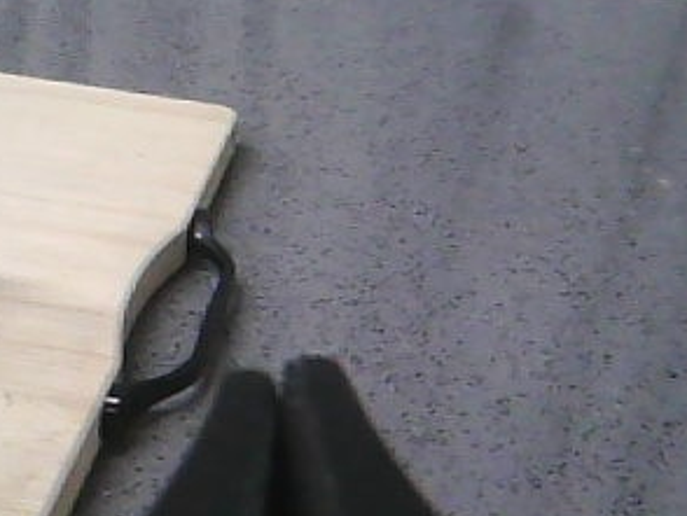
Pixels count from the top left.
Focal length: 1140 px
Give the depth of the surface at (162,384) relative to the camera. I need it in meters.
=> About 0.328 meters from the camera.
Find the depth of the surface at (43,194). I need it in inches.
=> 15.6 inches.
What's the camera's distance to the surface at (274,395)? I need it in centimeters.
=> Close to 10.8 centimeters.
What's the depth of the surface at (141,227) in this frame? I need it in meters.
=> Estimated at 0.385 meters.
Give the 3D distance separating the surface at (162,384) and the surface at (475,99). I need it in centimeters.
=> Roughly 28.4 centimeters.
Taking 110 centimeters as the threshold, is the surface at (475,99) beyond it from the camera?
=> No
